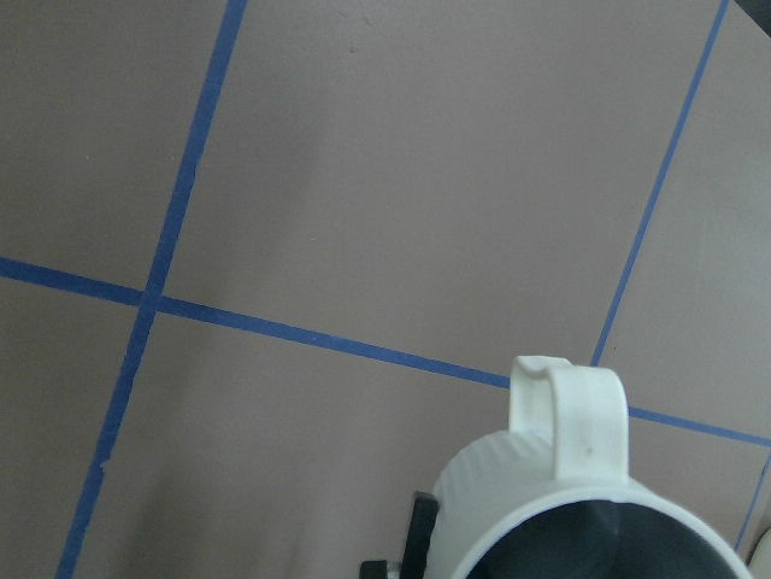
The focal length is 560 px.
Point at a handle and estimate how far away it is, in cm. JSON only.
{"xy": [574, 404], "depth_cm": 17.1}
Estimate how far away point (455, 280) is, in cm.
43.2
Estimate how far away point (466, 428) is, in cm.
46.8
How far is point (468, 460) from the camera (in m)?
0.20
